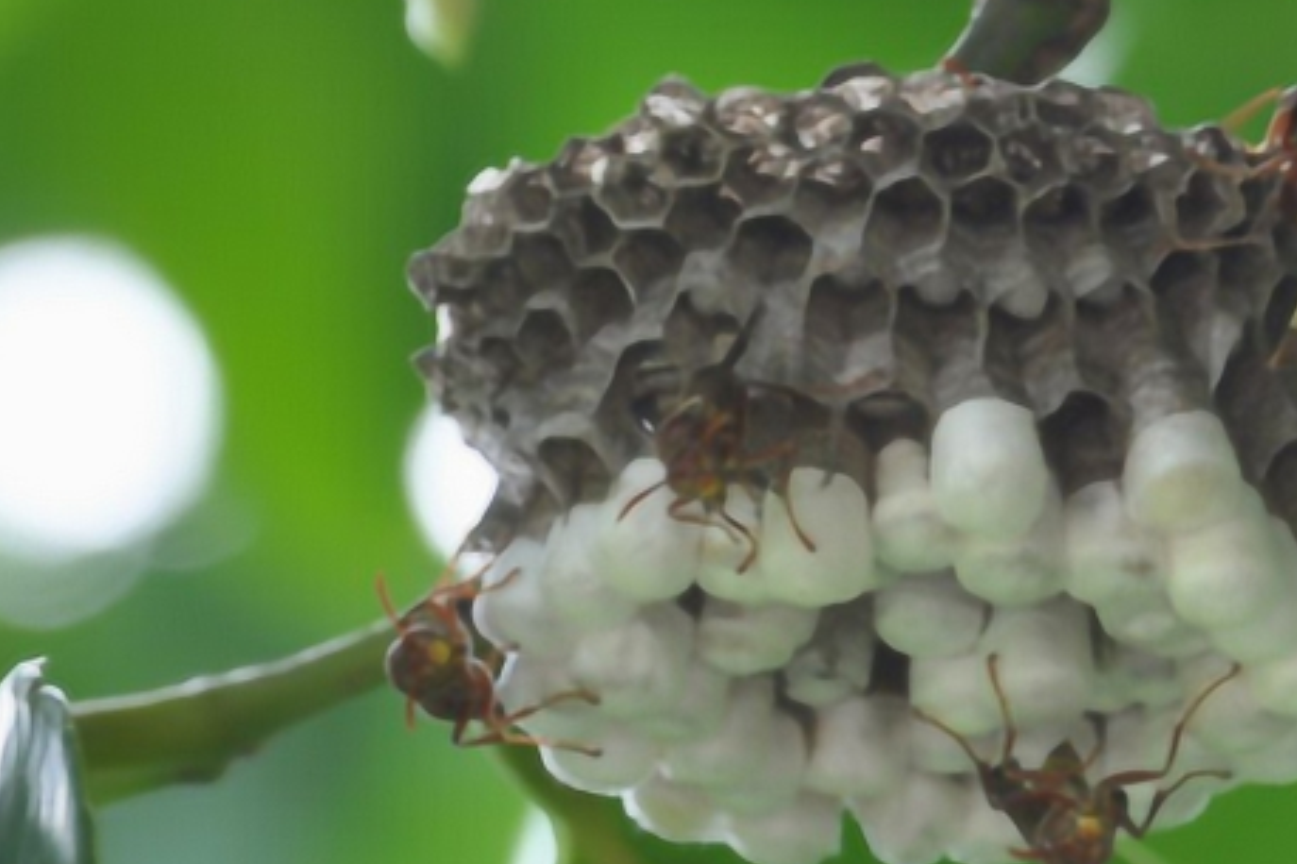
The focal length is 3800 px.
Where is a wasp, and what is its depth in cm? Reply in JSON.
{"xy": [1071, 797], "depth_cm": 17.7}
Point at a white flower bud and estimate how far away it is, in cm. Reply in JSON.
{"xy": [437, 1], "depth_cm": 21.6}
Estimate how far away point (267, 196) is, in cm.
30.1
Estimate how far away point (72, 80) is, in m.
0.302
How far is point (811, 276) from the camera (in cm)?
17.5
